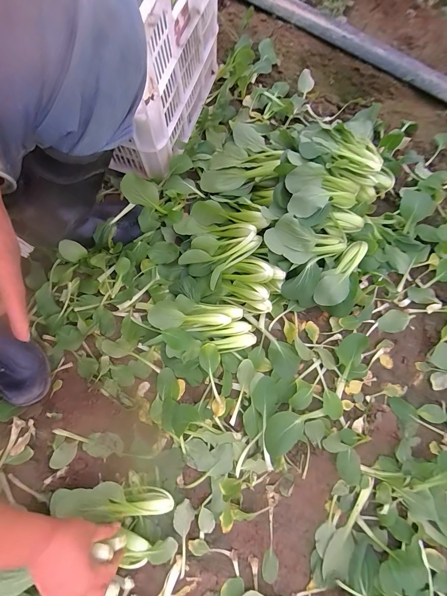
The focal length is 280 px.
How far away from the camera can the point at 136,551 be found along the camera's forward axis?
462 mm

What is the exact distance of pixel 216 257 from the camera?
56.4 centimetres

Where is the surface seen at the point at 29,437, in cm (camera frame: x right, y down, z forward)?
(-36.6, 26.3, 53.6)

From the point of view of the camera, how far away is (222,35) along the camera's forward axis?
752mm

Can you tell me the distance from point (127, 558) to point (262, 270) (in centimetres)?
52.4

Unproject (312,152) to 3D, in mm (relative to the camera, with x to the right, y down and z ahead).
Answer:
(170, -277, 539)

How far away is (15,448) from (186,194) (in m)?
0.604

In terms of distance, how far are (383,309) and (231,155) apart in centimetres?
48.0

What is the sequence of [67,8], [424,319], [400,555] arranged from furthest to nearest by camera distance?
[424,319] → [400,555] → [67,8]

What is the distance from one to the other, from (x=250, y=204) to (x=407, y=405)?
51.7 cm

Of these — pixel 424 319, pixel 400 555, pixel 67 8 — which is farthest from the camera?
pixel 424 319

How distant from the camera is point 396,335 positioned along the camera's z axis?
0.630 meters

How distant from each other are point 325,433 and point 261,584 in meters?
0.277

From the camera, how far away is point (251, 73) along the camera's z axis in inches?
26.28

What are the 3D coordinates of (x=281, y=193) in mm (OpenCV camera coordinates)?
(110, -197, 537)

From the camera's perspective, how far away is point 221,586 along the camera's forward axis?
0.488 metres

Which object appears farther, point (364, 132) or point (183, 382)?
point (364, 132)

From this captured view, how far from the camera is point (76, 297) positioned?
0.593 metres

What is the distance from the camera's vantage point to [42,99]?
0.922 ft

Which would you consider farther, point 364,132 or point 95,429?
point 364,132

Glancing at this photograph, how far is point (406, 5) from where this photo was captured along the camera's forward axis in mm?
843

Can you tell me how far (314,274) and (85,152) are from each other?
1.394ft
